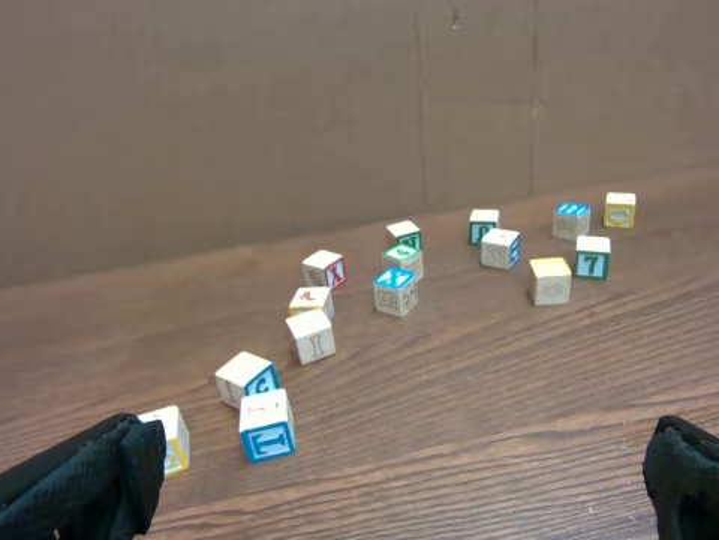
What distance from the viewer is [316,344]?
1.286ft

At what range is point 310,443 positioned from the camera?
0.323m

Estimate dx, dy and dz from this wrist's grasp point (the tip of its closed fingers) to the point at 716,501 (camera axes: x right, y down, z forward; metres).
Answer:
(0.045, -0.002, -0.032)

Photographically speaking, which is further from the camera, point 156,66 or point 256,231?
point 256,231

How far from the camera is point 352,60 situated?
0.557 metres

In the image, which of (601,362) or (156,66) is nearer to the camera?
(601,362)

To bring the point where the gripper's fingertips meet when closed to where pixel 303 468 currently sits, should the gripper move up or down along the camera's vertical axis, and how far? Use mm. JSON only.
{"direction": "down", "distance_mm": 90}

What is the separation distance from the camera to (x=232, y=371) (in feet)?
1.158

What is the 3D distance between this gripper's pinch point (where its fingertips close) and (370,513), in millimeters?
204

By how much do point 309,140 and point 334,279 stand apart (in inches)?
7.75

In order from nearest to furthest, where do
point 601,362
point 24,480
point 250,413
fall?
1. point 24,480
2. point 250,413
3. point 601,362

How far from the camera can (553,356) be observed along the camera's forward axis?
0.363m

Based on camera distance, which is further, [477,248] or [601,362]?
[477,248]

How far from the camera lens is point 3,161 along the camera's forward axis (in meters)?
0.570

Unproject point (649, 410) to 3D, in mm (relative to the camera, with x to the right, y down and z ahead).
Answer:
(189, 91, 306)

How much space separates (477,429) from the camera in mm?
313

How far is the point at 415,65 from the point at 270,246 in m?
0.277

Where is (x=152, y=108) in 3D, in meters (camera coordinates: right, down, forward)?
(-0.234, -0.182, 0.561)

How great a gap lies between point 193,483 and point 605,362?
296 millimetres

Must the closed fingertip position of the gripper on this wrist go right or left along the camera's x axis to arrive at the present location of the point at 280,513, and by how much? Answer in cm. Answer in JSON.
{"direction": "left", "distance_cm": 4.9}

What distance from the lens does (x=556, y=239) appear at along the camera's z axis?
53.0 cm

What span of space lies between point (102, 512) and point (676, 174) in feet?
2.509

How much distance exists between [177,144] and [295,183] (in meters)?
0.143

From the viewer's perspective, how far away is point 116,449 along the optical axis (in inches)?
3.12

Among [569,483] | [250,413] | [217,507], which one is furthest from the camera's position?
[250,413]

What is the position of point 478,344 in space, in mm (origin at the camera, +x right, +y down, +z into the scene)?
(96, 60, 388)

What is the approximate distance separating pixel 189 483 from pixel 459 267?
0.315 m
